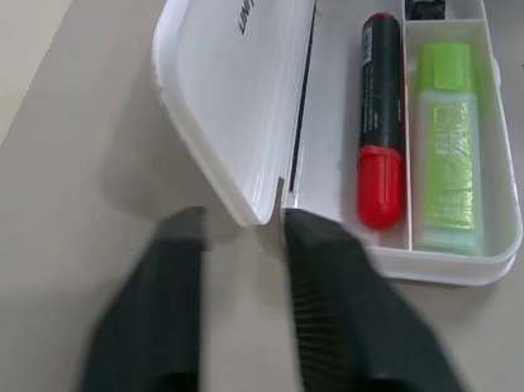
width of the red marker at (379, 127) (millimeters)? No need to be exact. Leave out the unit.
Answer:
19
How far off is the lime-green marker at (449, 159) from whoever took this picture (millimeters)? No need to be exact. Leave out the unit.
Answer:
202
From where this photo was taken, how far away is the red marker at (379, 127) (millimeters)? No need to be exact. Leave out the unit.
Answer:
214
